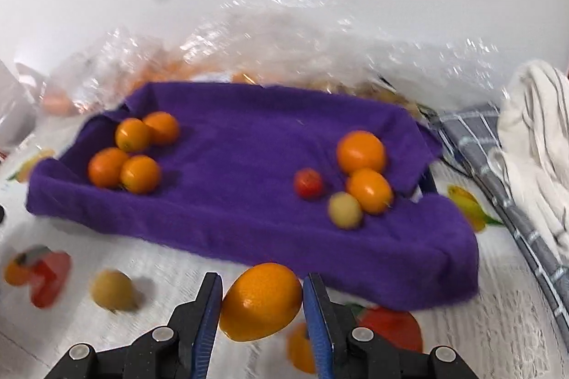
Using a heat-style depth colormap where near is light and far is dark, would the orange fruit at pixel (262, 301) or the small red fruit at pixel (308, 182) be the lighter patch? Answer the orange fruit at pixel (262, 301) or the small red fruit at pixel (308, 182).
The orange fruit
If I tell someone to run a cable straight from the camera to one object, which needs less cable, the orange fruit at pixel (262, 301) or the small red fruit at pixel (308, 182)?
The orange fruit
